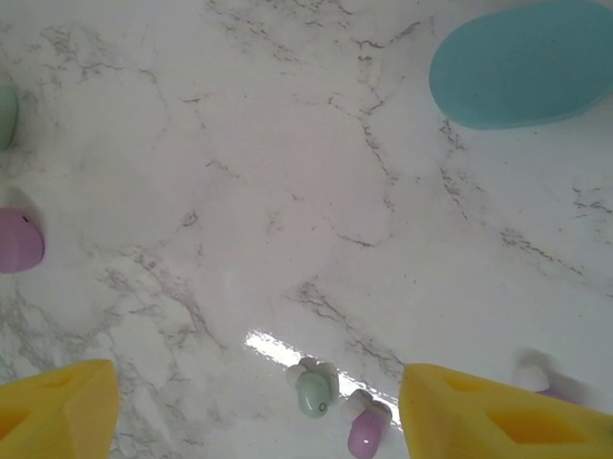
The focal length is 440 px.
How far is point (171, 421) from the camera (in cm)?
28.3
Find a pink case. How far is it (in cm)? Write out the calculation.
Position in the image: (12, 237)
Endpoints: (7, 207), (16, 272)
Span in pixels = sqrt((16 - 7)**2 + (272 - 207)**2) = 66 px
Physical span ~ 5.3 cm
Distance = focal length * physical span / span in pixels = 440 * 5.3 / 66 = 35.3 cm
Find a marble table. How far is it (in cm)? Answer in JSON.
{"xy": [235, 166], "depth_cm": 24.6}
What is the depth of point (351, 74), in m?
0.207
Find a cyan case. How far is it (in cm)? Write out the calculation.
Position in the image: (524, 65)
Endpoints: (514, 8), (533, 125)
Span in pixels = sqrt((533 - 514)**2 + (125 - 8)**2) = 119 px
Physical span ~ 4.1 cm
Distance = focal length * physical span / span in pixels = 440 * 4.1 / 119 = 15.2 cm
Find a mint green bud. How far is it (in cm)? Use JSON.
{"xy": [312, 392], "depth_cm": 21.3}
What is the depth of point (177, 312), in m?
0.275
